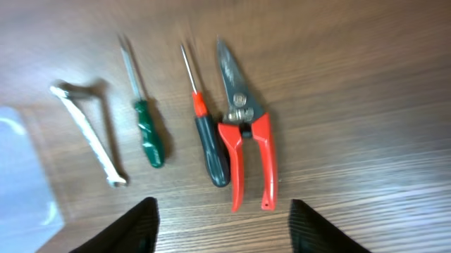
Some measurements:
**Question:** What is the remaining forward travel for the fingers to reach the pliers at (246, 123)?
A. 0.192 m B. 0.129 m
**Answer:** B

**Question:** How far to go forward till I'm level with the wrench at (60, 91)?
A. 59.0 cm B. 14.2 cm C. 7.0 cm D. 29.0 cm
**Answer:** B

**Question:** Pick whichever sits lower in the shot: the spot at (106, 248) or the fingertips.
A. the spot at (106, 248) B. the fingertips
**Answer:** A

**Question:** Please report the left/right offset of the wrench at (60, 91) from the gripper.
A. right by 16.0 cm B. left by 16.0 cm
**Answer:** B

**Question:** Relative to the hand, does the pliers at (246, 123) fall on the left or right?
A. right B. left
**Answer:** A

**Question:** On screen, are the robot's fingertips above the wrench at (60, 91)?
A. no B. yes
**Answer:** A

